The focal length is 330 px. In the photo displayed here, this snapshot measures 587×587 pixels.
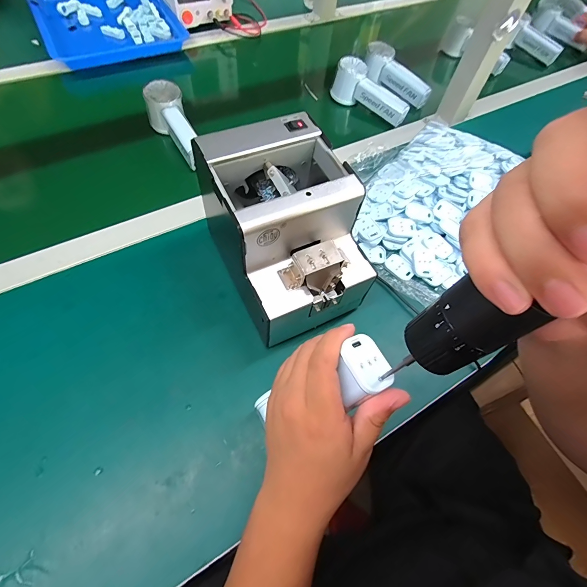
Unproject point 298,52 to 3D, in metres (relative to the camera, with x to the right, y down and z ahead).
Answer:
(0.013, -0.663, 0.905)

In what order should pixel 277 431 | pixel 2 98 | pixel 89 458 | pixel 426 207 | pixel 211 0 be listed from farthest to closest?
pixel 2 98 > pixel 211 0 > pixel 426 207 > pixel 89 458 > pixel 277 431

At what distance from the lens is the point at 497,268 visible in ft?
0.392

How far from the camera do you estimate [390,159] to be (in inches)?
19.91

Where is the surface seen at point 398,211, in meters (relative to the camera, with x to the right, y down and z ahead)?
(0.150, -0.117, 0.470)

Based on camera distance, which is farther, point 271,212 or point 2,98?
point 2,98

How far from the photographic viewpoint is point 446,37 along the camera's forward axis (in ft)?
2.482

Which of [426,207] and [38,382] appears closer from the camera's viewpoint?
[38,382]

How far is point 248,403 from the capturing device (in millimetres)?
334

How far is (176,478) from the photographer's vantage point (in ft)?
0.991

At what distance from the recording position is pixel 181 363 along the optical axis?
354mm

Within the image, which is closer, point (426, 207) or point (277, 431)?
point (277, 431)

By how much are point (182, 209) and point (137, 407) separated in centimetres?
24.1

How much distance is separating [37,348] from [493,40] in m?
0.733

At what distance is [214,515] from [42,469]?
0.162m

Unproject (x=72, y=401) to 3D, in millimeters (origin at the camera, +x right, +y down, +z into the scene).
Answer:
(-222, 108, 330)

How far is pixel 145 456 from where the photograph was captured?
308mm

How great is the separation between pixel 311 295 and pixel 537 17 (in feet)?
3.431

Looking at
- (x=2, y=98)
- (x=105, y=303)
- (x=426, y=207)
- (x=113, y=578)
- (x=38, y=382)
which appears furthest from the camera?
(x=2, y=98)

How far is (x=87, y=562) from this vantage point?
0.878ft

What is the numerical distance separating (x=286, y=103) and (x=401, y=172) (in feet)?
1.124

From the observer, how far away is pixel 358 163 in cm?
51.5

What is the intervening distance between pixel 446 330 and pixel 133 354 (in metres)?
0.325
